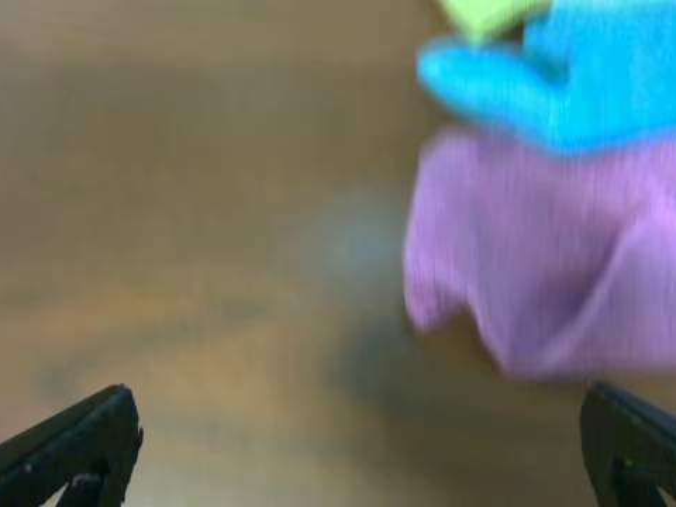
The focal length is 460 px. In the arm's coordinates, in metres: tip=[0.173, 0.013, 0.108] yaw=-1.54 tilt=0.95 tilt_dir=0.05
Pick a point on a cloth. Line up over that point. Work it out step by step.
Cloth: at (558, 241)
Where the gripper would land: (357, 468)
Gap right in the image ≈ 0.105 m
Gap up in the image ≈ 0.109 m
Image right, in the arm's axes = (cos(yaw), sin(yaw)) = (cos(-1.54), sin(-1.54)) = (0.031, -1.000)
Image up, in the arm's axes = (-sin(yaw), cos(yaw)) = (1.000, 0.031)
Move = gap right * image right + gap up * image up = 0.105 * (0.031, -1.000) + 0.109 * (1.000, 0.031) = (0.112, -0.102) m
New position = tip + move = (0.173, 0.013) + (0.112, -0.102) = (0.285, -0.089) m
Distance to move = sqrt(0.112^2 + (-0.102)^2) = 0.151 m
Already lined up (within 0.02 m)? 0.151 >= 0.02, so no
